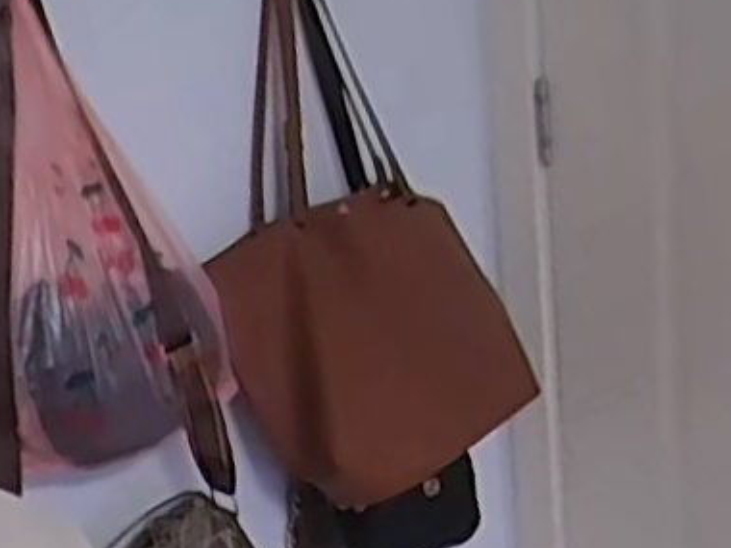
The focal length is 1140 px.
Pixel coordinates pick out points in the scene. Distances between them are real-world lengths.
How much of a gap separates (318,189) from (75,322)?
486mm

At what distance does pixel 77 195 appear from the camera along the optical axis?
1.023m

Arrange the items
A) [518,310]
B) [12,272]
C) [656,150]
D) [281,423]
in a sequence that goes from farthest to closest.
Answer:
[518,310] → [656,150] → [281,423] → [12,272]

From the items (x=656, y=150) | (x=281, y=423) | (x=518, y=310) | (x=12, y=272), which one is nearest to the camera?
(x=12, y=272)

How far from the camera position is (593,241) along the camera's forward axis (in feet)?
5.003

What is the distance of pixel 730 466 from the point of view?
144.0cm

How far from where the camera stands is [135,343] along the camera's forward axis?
3.357 feet

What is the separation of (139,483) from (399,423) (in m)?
0.296

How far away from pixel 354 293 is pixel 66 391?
1.237 ft

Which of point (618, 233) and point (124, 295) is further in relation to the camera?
point (618, 233)

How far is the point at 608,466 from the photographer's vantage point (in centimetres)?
157.4

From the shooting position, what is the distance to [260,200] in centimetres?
130.6

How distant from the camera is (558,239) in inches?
61.63

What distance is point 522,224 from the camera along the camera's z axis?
63.21 inches

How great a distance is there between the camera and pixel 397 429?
1.221m

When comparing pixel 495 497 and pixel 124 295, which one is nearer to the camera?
pixel 124 295

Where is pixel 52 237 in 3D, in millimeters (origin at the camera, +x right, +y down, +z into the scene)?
(-277, -33, 1000)

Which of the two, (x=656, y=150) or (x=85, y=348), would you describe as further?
(x=656, y=150)

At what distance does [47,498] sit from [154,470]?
123 millimetres

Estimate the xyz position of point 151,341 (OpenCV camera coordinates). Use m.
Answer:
(-0.197, 0.061, 1.035)

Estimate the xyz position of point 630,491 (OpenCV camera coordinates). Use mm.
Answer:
(357, 294, 1559)

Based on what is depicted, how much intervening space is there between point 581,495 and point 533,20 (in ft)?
2.141

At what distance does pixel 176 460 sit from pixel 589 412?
2.032 feet
